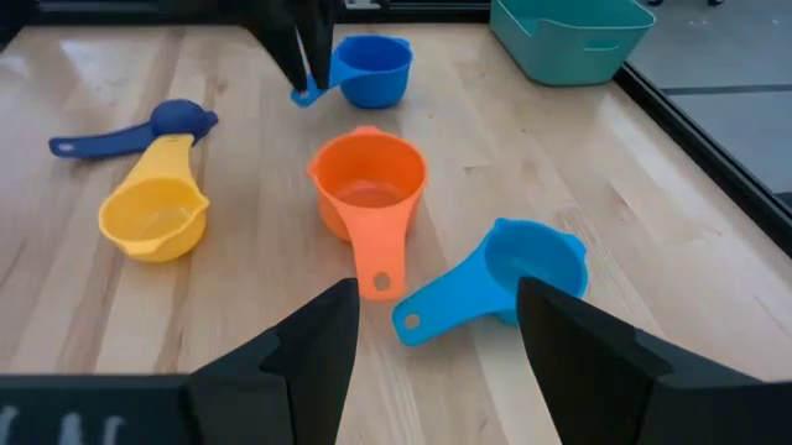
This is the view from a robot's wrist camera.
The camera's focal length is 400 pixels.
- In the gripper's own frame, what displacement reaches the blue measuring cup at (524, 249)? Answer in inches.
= 3.3 to the right / 2.6 down / 6.9 forward
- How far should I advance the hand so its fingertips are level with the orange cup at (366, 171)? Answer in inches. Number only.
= 9.2
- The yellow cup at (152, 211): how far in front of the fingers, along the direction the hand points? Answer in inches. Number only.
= 7.4
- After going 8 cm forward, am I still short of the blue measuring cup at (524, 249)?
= yes
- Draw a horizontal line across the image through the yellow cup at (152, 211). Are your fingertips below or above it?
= below
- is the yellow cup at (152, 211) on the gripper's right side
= no
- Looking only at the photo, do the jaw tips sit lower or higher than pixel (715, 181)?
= lower
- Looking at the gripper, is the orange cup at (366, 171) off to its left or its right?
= left
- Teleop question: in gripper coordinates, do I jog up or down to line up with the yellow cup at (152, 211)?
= down
